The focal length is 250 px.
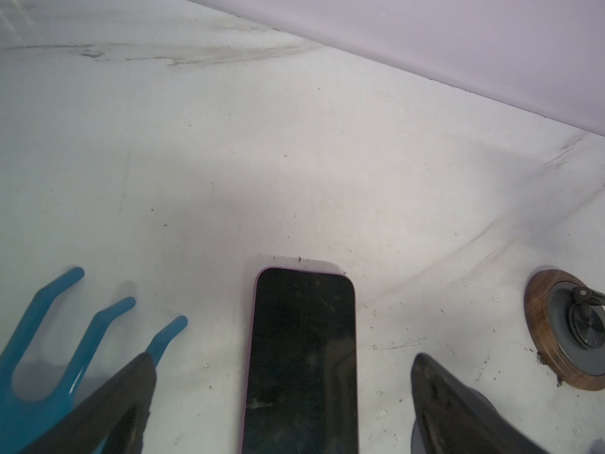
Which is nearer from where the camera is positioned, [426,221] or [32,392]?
[32,392]

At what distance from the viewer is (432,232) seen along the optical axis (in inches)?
9.24

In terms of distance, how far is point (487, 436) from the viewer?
0.07 meters

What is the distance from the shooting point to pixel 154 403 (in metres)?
0.14

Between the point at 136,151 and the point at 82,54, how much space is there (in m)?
0.09

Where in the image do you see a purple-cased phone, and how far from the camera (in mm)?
(302,353), 163 mm

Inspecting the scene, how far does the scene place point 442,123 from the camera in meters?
0.28

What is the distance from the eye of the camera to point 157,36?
21.1 cm

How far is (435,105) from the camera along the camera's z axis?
0.29 metres

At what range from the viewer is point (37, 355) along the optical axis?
12.8cm

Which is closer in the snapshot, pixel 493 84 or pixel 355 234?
pixel 355 234

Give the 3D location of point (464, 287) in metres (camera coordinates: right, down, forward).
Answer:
(0.137, 0.048, 0.227)

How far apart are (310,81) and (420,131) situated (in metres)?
0.12

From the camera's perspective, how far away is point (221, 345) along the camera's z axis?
0.16m

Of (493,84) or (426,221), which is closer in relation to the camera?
(426,221)

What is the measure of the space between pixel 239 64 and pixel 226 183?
0.375 ft

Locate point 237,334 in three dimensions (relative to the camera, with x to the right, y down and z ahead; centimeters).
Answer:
(-4.2, 6.5, 16.3)

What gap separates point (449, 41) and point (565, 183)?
0.671ft
